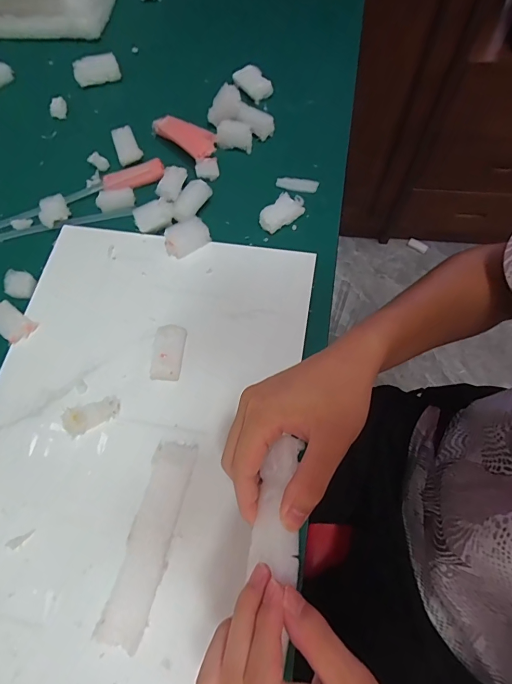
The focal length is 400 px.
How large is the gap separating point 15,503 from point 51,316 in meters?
0.18

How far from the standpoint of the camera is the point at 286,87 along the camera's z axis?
1.753 ft

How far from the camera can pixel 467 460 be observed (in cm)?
38.5

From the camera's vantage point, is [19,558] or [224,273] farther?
[224,273]

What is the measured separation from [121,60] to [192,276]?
382 millimetres

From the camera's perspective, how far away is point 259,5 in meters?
0.57

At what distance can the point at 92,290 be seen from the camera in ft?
1.42

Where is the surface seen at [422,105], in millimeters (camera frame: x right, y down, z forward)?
(378, -537, 906)

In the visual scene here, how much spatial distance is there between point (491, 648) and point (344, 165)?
19.81 inches

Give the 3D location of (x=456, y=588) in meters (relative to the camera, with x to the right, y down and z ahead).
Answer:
(0.175, 0.215, 0.354)

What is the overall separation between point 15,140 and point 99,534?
0.51 meters

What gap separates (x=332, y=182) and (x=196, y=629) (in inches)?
18.40

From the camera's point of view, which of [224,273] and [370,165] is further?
[370,165]

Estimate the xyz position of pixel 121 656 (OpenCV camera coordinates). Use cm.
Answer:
(-10.3, 24.0, 30.9)

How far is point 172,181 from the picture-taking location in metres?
0.47

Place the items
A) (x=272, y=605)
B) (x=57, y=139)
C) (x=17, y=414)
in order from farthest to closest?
(x=57, y=139), (x=17, y=414), (x=272, y=605)

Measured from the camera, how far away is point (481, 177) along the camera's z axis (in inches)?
40.08

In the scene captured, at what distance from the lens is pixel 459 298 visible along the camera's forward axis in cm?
35.0

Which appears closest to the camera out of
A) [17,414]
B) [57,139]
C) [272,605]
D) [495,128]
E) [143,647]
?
[272,605]

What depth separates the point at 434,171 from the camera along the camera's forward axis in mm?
1049

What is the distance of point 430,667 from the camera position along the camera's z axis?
42.5cm

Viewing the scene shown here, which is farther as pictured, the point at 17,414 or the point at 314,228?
the point at 314,228

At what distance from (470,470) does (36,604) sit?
386mm
